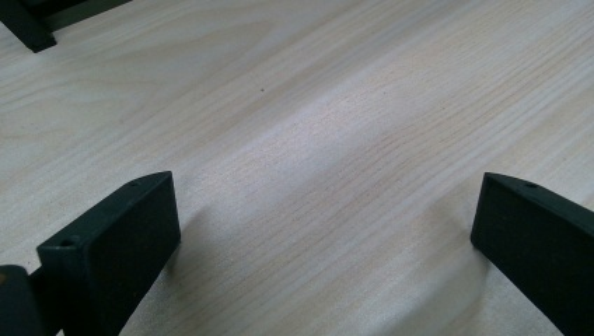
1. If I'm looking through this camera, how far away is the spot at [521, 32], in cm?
15.7 cm from the camera.
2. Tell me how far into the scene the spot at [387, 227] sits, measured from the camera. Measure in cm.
Looks like 11.1 cm.
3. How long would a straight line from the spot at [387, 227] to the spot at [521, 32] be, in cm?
The distance is about 13.3 cm.
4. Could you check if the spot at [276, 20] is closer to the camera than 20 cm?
Yes.
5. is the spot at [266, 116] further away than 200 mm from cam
No.
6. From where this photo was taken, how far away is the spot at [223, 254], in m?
About 0.095 m.
